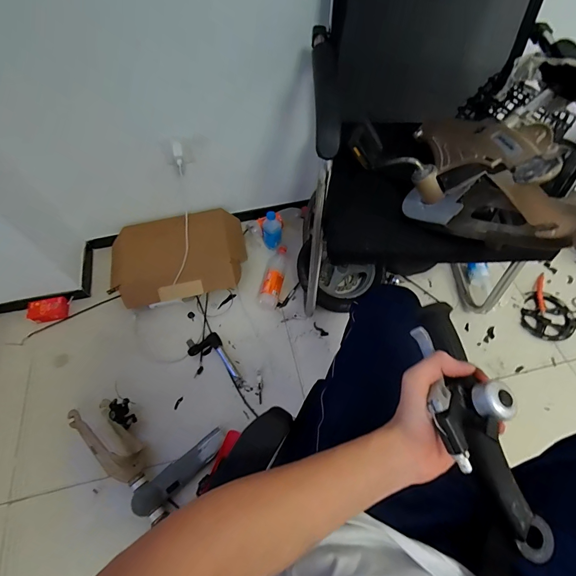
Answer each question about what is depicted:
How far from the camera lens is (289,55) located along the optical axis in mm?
947

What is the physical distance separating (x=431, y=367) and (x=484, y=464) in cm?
11.9

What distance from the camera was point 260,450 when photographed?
1.105ft

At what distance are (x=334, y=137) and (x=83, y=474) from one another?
1021 millimetres

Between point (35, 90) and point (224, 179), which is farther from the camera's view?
point (224, 179)

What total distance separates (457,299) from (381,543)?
935 mm

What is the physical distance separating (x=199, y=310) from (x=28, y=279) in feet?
1.728

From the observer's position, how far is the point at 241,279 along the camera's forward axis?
3.891 feet

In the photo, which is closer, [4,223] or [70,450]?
[4,223]

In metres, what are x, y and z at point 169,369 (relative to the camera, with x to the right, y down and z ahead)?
(-0.355, 0.246, 1.016)

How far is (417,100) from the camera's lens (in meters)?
0.972

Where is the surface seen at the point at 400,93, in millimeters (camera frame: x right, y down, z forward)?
(313, -542, 940)

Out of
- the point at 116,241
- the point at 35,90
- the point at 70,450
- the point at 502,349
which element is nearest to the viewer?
the point at 35,90

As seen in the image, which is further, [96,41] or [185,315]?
[185,315]

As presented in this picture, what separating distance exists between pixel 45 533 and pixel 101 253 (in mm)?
858

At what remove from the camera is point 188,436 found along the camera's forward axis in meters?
0.920

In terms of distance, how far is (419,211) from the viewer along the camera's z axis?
0.698 m

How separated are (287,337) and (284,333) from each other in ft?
0.057

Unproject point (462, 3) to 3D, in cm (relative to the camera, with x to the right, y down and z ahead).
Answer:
(42.9, -69.9, 83.0)

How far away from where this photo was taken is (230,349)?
3.449 feet

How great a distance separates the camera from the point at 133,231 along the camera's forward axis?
3.875 ft

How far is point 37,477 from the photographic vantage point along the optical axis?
888mm

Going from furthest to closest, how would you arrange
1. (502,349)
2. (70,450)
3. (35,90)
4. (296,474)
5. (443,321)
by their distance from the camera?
1. (502,349)
2. (70,450)
3. (35,90)
4. (443,321)
5. (296,474)
